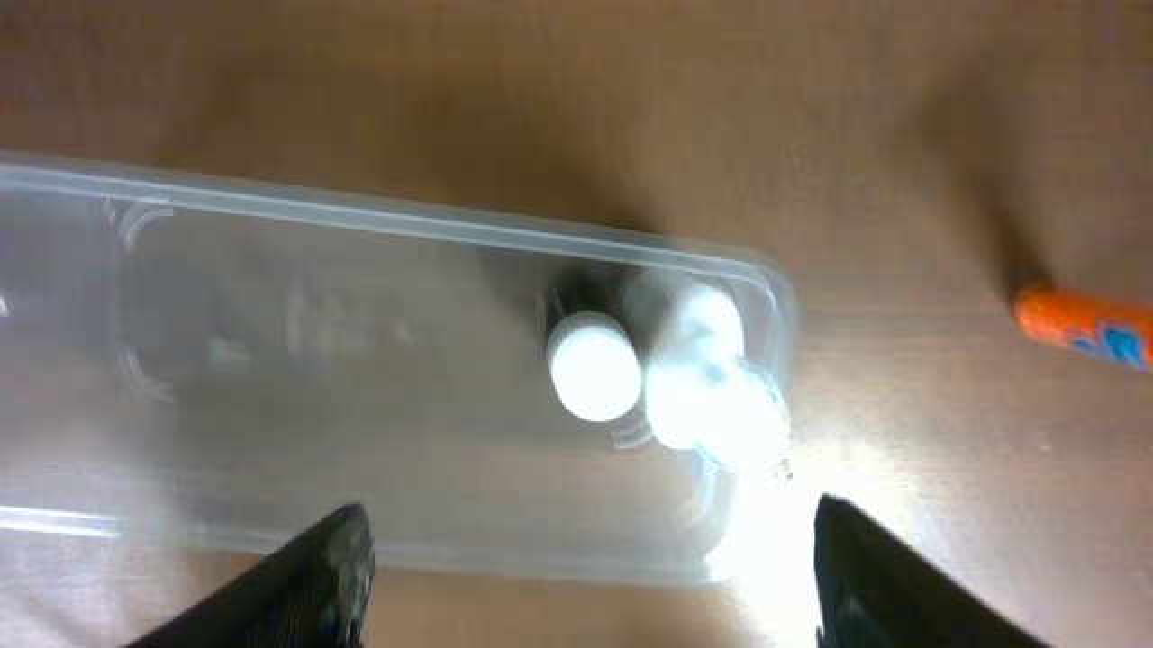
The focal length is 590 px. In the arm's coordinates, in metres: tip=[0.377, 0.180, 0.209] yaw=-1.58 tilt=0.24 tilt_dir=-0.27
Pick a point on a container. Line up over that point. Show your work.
Container: pixel (274, 339)
Where the gripper would land: (548, 306)
Error right in the image ~ -0.142 m
Error up in the image ~ -0.016 m
Image right, in the arm's axes = (cos(yaw), sin(yaw)) = (cos(-1.58), sin(-1.58)) = (-0.009, -1.000)
Image up, in the arm's axes = (-sin(yaw), cos(yaw)) = (1.000, -0.009)
Move = error right * image right + error up * image up = -0.142 * (-0.009, -1.000) + (-0.016) * (1.000, -0.009) = (-0.015, 0.142) m
Goal = tip + move = (0.377, 0.180) + (-0.015, 0.142) = (0.362, 0.322) m
Distance to move = sqrt((-0.015)**2 + 0.142**2) = 0.143 m
Lined up to begin with (within 0.02 m)? 0.143 >= 0.02, so no
